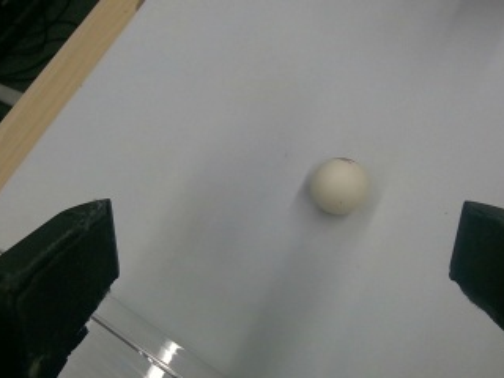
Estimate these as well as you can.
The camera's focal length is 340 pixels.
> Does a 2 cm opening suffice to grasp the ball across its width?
No
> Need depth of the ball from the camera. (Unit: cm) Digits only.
22.9
